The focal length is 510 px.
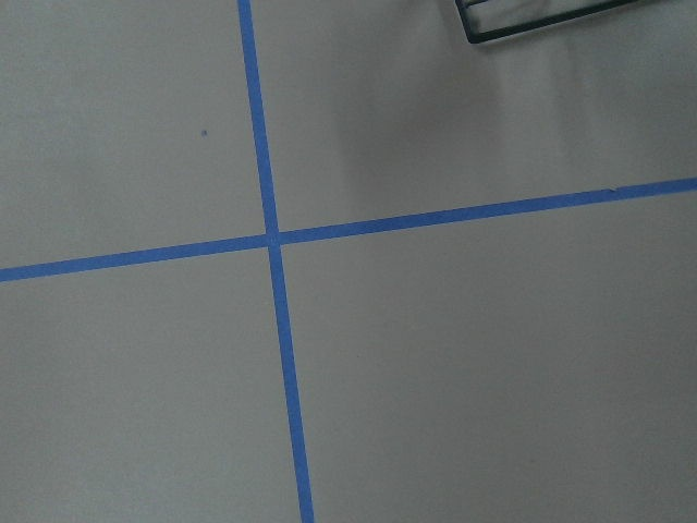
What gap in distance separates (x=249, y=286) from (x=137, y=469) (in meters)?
0.169

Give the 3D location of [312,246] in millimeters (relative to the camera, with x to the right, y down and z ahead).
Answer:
(-29, -13, 401)

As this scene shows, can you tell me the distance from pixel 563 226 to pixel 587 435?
164mm

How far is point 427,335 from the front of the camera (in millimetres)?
397

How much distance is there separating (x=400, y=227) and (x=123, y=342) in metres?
0.238

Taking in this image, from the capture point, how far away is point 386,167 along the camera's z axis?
0.402 meters

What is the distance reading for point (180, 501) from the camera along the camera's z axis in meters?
0.397

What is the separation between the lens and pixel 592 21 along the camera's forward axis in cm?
40.1

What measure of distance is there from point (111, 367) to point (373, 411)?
0.210 m

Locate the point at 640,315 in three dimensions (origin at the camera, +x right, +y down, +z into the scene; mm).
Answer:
(228, 40, 394)

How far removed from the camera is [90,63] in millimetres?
410

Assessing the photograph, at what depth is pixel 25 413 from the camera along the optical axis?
40.3cm

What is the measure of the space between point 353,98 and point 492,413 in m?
0.272

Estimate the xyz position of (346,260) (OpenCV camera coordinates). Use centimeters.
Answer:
(-0.1, -0.2, 40.0)

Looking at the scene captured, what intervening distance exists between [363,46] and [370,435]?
12.15 inches

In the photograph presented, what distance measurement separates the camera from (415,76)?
40.4cm

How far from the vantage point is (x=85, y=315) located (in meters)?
0.404

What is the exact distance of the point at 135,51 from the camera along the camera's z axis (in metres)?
0.410
